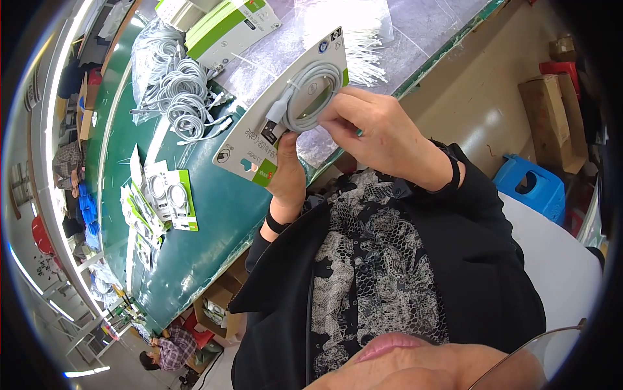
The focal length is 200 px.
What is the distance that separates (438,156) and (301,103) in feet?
0.538

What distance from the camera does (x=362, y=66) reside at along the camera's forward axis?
305mm

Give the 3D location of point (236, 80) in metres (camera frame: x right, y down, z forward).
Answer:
(-0.162, -0.243, 0.369)

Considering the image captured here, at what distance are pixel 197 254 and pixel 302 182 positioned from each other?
484mm

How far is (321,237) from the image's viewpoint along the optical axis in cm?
29.3

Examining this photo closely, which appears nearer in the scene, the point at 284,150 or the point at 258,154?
the point at 258,154

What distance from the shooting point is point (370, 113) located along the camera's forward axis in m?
0.154

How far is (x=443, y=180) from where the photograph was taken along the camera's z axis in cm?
19.2

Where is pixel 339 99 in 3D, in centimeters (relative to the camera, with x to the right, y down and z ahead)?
(2.6, -8.2, 16.6)

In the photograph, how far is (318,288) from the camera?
215 millimetres

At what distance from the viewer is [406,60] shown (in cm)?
28.8

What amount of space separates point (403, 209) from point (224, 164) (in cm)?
22.3

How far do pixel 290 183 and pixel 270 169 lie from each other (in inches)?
1.23

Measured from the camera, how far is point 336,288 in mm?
197

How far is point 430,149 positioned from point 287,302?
9.02 inches

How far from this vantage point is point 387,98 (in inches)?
6.33

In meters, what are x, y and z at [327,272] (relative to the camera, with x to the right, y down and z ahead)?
(0.022, 0.100, 0.229)

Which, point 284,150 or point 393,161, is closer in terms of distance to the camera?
point 393,161

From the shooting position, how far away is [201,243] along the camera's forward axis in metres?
0.514

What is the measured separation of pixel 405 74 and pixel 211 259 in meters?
0.673
